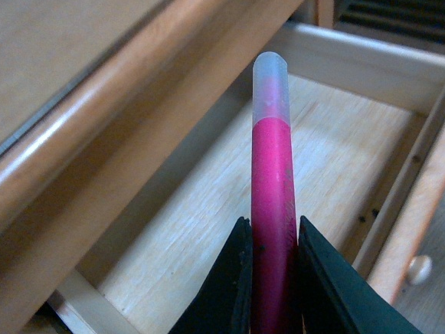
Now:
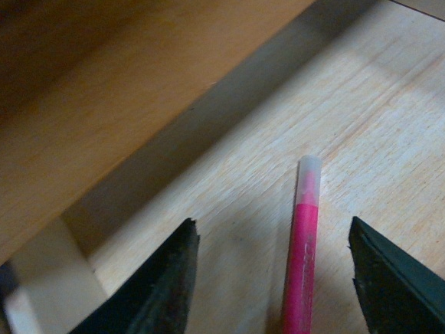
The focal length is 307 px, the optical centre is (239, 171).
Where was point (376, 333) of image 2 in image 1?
on the gripper
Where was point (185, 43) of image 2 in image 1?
[151, 138]
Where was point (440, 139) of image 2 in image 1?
[320, 157]
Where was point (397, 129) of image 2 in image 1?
[295, 155]
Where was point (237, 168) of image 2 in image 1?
[196, 201]
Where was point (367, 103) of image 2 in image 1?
hidden
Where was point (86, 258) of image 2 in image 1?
[96, 288]
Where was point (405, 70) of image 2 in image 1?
[295, 116]
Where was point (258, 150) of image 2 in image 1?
[208, 186]
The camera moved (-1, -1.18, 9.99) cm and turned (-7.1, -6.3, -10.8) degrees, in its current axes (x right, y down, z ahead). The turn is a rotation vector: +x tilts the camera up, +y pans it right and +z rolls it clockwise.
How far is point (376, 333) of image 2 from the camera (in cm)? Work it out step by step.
In image 1: it moves with the camera, so can't triangulate
Depth by eye: about 8.3 cm
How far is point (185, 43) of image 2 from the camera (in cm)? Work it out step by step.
In image 1: (151, 138)
Lens distortion: small
With the camera's turn undone = (151, 138) rotated by (7.1, 6.3, 10.8) degrees = (196, 87)
Disparity in y = 87 - 43 = 44 px
Pixels from centre = 87 - 171 = -84 px
Depth = (focal length * move down - pixels from centre * move ahead) / disparity = (307 * (-1.18) - (-84) * 9.99) / 44 = (-362.26 - (-839.16)) / 44 = 476.9 / 44 = 10.8 cm
